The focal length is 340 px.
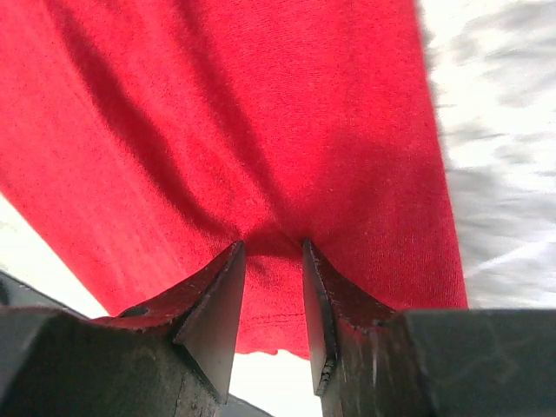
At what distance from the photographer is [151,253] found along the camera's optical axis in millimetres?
193

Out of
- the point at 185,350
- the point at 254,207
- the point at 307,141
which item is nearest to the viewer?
the point at 185,350

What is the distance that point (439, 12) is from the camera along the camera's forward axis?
0.281 ft

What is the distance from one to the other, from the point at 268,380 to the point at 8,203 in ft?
0.717

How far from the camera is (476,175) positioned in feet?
0.349

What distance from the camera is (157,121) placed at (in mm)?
137

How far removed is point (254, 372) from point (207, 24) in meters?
0.225

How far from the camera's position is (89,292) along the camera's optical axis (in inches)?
9.63

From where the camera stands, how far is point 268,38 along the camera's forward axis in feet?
0.338

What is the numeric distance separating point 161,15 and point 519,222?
135mm

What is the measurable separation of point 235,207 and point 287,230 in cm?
2.4

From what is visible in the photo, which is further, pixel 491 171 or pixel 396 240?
pixel 396 240

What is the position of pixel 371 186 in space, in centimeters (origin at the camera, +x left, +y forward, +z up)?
(-3.0, 11.8, 0.7)

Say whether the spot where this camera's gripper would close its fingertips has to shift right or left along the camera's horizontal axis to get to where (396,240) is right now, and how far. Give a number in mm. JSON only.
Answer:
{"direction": "right", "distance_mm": 47}

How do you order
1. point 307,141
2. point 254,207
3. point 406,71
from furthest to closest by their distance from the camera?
point 254,207 > point 307,141 > point 406,71

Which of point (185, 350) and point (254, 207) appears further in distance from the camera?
point (254, 207)

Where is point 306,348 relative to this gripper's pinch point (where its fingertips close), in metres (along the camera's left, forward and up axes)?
(-0.017, 0.037, -0.059)

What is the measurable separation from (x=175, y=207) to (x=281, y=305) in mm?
69

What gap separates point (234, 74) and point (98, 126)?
7.3 centimetres

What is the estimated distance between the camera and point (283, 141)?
0.397 ft

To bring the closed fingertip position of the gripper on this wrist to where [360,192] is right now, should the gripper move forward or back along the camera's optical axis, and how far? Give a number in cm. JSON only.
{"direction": "back", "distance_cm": 2.8}

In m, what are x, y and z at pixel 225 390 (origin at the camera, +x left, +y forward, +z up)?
(0.019, 0.109, -0.059)

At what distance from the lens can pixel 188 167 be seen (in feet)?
0.468

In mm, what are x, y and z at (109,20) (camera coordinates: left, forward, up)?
(62, 119, 66)

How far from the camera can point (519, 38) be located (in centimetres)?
8.3

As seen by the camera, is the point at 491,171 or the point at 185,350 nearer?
the point at 185,350

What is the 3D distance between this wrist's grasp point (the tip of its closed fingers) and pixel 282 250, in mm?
4
